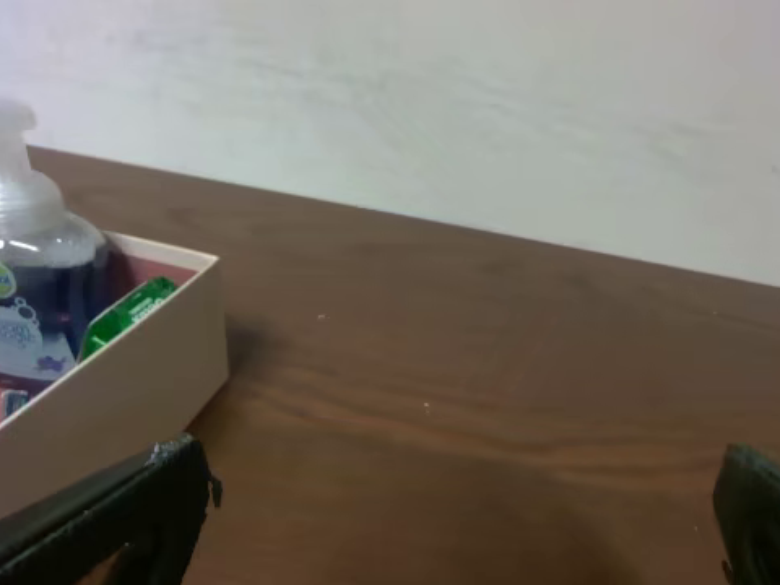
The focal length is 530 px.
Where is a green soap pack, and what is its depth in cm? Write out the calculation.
Location: (143, 299)
Endpoints: (83, 343), (170, 281)
Size in pixels = √((170 − 83)² + (343 − 281)²) = 107 px
Physical size ≈ 5.1 cm
Distance from the camera = focal length × physical size / size in pixels = 530 × 5.1 / 107 = 25.3 cm
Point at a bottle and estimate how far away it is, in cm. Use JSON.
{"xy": [25, 252], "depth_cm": 26.4}
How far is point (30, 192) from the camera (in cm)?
26.2
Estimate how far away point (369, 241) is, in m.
0.557
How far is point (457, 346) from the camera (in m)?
0.421
